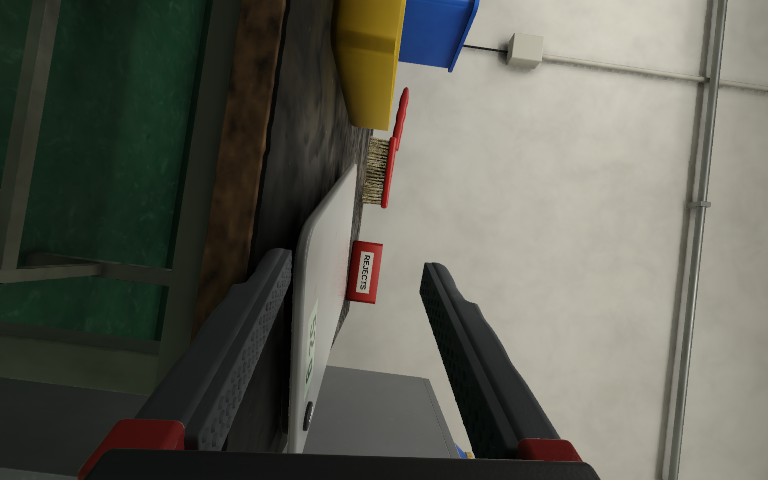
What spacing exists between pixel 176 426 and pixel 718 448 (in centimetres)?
201.8

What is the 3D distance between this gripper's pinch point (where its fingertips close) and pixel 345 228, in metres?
0.158

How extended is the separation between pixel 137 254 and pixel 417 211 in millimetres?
996

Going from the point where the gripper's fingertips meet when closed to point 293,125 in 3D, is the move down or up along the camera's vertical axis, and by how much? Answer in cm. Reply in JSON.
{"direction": "up", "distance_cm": 7.3}

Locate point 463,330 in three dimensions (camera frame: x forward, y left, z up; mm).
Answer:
(115, -27, -30)

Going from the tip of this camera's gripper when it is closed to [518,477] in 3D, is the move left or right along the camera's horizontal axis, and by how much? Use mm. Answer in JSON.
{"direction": "right", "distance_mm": 35}

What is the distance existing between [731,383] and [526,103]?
4.501 feet

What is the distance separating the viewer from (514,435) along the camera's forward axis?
0.254 feet

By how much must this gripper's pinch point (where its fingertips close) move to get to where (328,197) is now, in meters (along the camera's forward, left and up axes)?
(0.048, 0.022, 0.042)

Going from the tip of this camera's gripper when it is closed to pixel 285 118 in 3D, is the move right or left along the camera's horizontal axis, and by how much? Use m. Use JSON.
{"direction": "left", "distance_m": 0.033}

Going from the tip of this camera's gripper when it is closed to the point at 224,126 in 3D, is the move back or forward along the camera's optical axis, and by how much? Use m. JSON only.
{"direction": "back", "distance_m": 0.026}

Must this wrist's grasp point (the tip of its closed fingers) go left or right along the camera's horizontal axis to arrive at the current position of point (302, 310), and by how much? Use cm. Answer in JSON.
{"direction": "left", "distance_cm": 2.8}

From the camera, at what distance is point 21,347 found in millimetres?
286

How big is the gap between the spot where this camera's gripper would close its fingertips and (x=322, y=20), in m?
0.152

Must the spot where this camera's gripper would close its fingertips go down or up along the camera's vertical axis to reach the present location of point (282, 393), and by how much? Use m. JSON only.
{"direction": "down", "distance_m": 0.077}

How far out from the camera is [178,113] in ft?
4.173

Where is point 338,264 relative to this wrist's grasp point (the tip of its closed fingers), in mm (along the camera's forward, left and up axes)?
(135, 27, -6)

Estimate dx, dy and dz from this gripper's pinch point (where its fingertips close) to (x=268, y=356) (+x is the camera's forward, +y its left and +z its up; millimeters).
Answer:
(17, 49, -47)

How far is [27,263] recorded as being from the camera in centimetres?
78.7

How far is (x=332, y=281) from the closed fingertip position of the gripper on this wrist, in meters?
0.113
